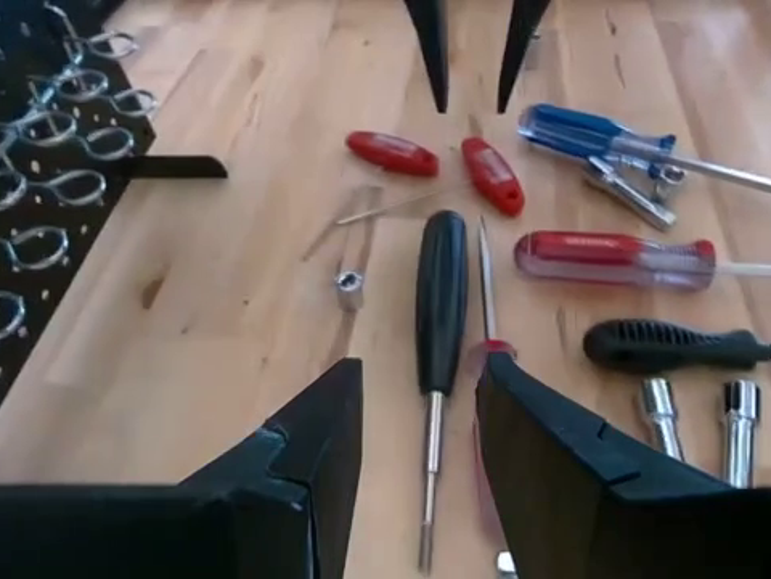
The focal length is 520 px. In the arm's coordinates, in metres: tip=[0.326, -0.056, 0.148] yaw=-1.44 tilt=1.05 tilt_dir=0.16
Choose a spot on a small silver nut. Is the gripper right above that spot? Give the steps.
Small silver nut: pixel (349, 282)
Spot straight below the gripper: (419, 562)
Error right in the picture ≈ -0.033 m
Error up in the picture ≈ 0.147 m
Picture right, in the arm's axes = (cos(yaw), sin(yaw)) = (cos(-1.44), sin(-1.44)) = (0.130, -0.991)
Picture up, in the arm's axes = (-sin(yaw), cos(yaw)) = (0.991, 0.130)
Move = error right × picture right + error up × picture up = -0.033 × (0.130, -0.991) + 0.147 × (0.991, 0.130) = (0.141, 0.052) m
New position = tip + move = (0.326, -0.056) + (0.141, 0.052) = (0.467, -0.004) m
Length of the move = √(0.141² + 0.052²) = 0.150 m
Lined up (within 0.02 m)? 0.150 ≥ 0.02, so no
